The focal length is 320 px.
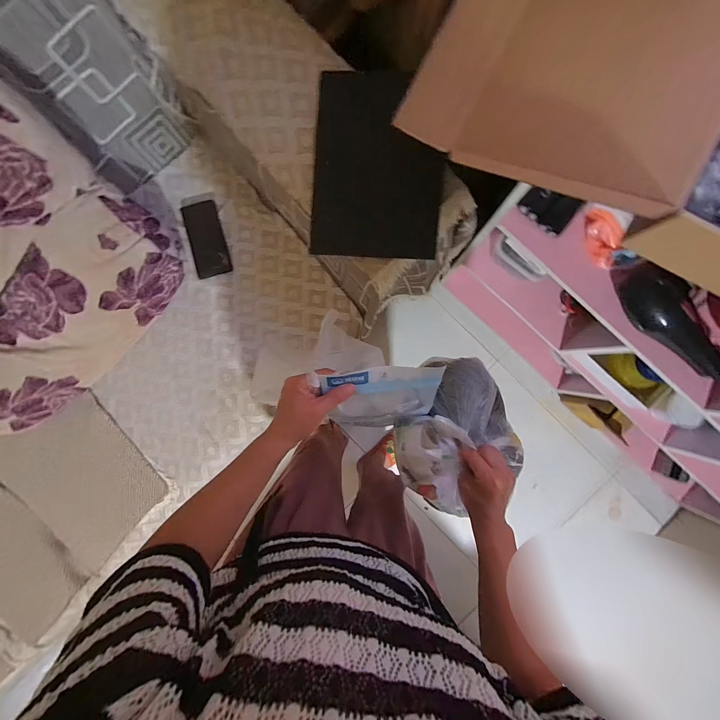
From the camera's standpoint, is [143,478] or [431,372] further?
[143,478]

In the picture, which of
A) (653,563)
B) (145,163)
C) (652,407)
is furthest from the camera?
(653,563)

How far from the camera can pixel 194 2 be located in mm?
589

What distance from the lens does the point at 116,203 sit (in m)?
0.678

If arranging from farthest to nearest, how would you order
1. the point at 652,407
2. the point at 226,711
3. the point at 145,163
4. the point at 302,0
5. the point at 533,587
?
the point at 533,587
the point at 652,407
the point at 145,163
the point at 302,0
the point at 226,711

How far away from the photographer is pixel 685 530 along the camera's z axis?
110.6 cm

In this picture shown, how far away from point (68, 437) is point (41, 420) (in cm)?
7.1

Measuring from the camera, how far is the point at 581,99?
411 mm

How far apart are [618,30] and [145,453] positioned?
1152mm

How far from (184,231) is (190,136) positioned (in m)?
0.228

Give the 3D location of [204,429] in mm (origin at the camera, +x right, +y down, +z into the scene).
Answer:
(-394, 176, 802)

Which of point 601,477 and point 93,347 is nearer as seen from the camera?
point 93,347

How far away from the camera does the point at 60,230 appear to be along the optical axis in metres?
0.616

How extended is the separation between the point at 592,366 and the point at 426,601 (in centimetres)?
75.7

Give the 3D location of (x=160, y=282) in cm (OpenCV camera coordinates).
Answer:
(-47.4, -18.3, 75.1)

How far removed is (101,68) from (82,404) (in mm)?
731

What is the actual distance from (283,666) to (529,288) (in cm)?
100.8

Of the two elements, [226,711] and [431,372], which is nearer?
[226,711]

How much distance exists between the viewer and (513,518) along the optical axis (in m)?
1.199

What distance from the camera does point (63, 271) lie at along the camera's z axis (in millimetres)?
634

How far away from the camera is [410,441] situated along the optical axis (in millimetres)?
440

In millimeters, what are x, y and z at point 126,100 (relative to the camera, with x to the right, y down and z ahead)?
(-507, -563, 687)

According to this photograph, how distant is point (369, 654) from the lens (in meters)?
0.226
